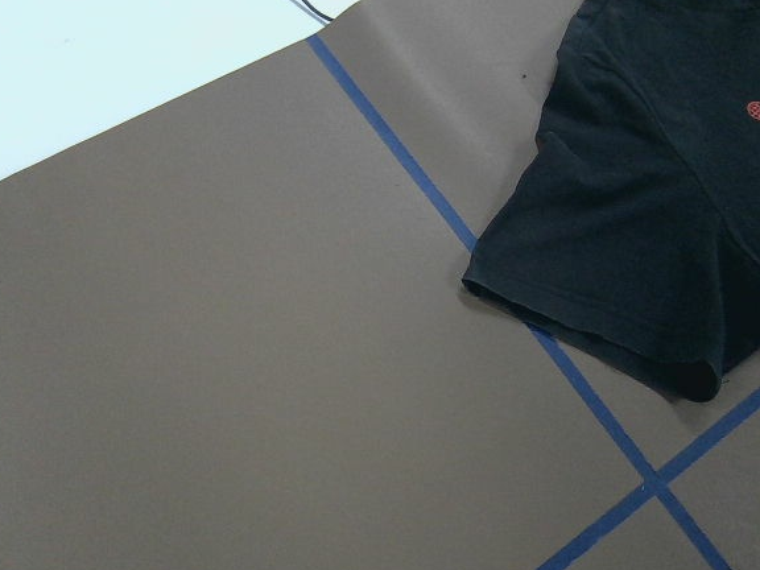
Side to side, the width of the sleeve is about 0.177 m.
